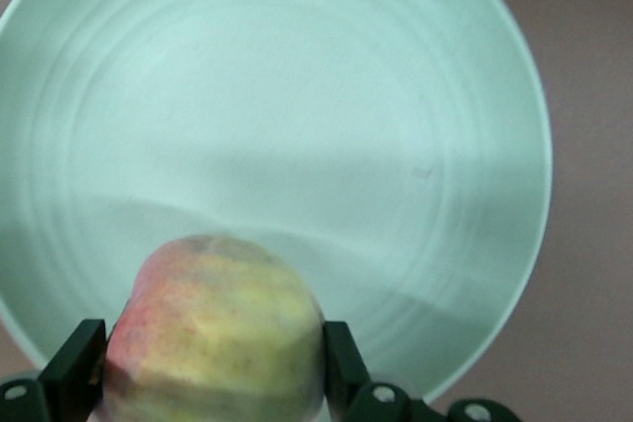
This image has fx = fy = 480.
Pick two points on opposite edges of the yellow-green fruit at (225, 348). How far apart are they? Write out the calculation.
True size ≈ 5.9 cm
Edges: (108, 348), (322, 348)
Size in the image = 322 − 108 = 214 px
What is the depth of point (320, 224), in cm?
20.9
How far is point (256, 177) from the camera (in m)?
0.206
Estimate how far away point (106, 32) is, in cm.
19.1
